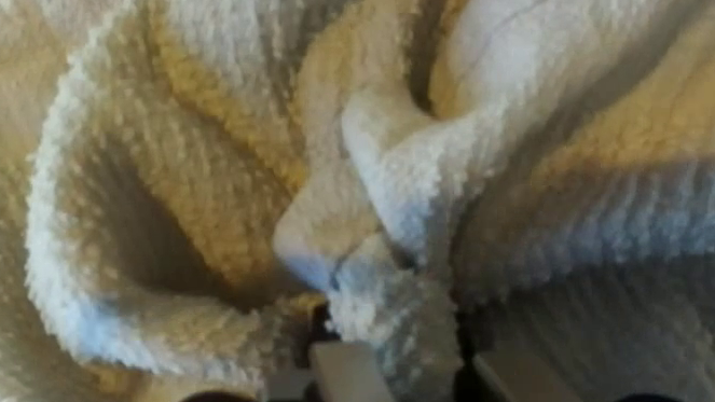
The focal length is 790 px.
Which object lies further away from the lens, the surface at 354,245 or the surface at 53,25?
the surface at 53,25
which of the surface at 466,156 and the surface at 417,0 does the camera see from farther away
the surface at 417,0
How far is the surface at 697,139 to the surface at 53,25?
4.7 in
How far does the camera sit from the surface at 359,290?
5.0 in
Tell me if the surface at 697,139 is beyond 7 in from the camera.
no
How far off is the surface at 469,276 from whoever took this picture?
5.3 in
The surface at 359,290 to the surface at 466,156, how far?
1.0 in
